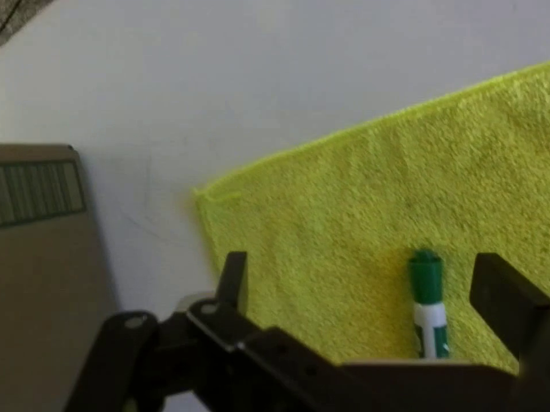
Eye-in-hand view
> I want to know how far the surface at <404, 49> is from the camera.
Somewhere near 23.0 centimetres.
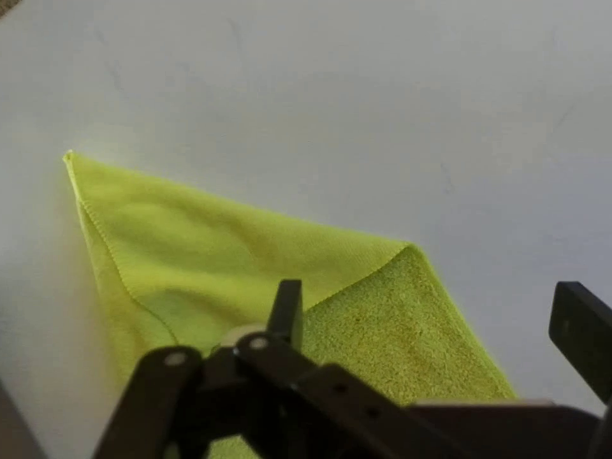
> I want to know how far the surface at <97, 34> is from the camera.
Somewhere near 31.9 centimetres.
